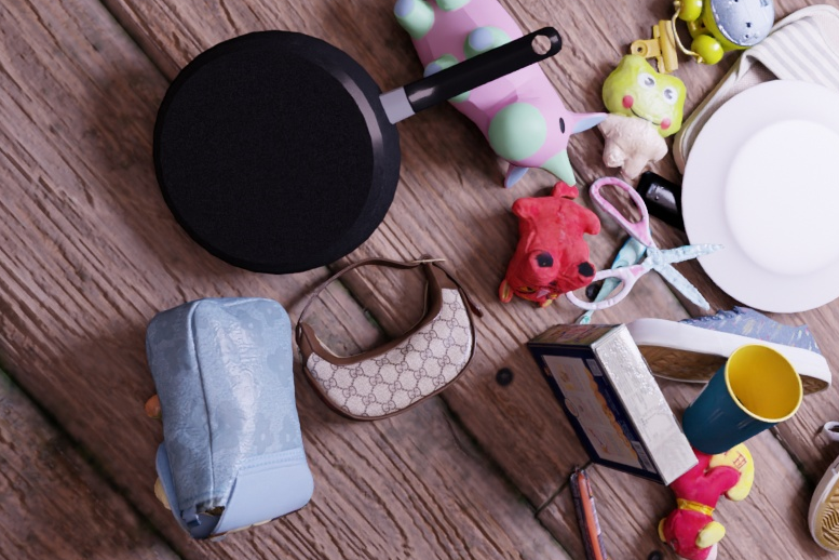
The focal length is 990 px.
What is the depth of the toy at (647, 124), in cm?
99.5
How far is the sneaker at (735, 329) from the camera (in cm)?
100.6
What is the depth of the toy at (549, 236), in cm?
95.0
